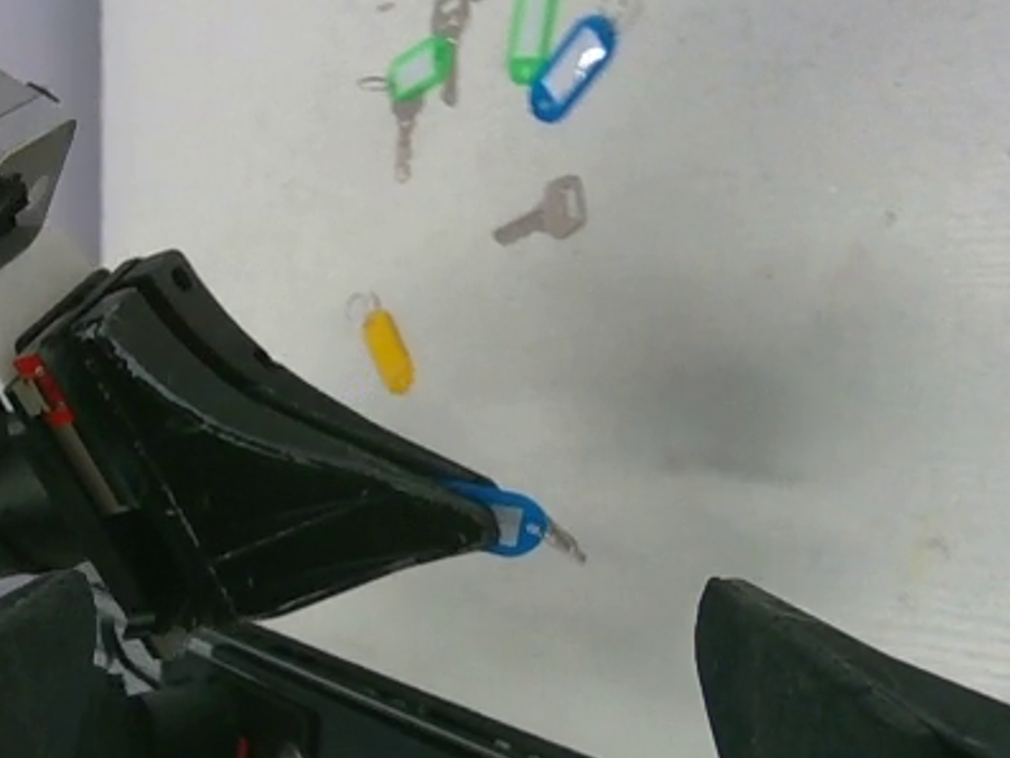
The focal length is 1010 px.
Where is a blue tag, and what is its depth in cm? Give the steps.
Location: (576, 64)
Opposite edges: (534, 112), (611, 21)
Span in pixels = sqrt((611 - 534)^2 + (112 - 21)^2) = 119 px
Actual span ≈ 4.7 cm
Depth = focal length * actual span / span in pixels = 1010 * 4.7 / 119 = 39.9 cm
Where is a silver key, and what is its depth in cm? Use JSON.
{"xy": [558, 217], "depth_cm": 41.5}
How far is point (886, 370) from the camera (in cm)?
30.7
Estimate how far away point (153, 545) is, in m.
0.279
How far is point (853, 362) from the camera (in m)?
0.315
